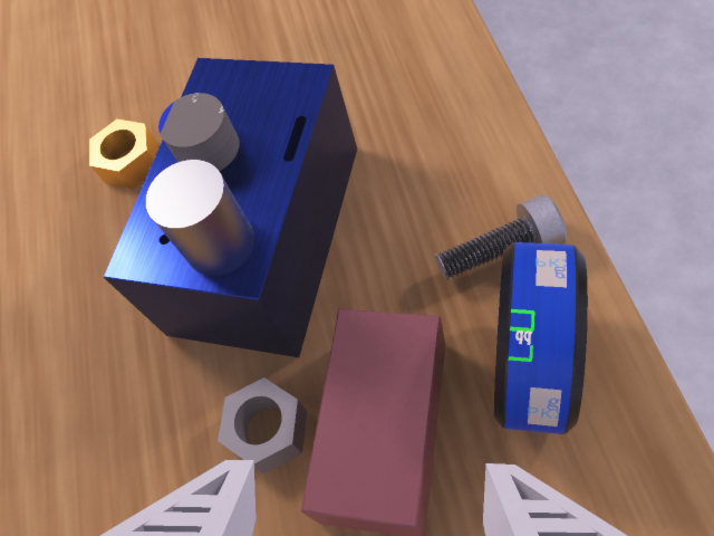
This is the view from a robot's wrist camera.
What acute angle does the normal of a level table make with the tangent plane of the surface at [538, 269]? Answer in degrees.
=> 72°.
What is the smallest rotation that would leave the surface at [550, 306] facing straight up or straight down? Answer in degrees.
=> 4°.
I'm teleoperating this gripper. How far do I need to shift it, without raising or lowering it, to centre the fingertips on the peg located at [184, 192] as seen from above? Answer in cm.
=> 17 centimeters.
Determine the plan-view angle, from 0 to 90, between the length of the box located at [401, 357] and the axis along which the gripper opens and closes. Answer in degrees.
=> 82°.
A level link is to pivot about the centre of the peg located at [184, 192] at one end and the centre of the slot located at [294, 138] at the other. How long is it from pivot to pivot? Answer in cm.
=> 7 centimeters.
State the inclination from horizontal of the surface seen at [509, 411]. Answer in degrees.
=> 72°.
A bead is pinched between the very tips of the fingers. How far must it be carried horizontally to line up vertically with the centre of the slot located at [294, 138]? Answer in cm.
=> 21 centimeters.
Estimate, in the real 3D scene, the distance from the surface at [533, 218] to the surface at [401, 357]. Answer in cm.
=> 10 centimeters.
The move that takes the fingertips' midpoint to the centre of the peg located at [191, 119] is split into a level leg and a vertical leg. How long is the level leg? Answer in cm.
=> 23 centimeters.
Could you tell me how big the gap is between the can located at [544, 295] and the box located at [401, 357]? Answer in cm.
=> 3 centimeters.
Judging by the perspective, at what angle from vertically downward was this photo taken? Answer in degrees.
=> 30°.
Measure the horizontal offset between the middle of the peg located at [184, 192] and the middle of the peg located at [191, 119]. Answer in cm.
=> 6 centimeters.
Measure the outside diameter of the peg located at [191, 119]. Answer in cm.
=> 3 centimeters.
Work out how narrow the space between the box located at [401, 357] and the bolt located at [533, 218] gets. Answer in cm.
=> 3 centimeters.
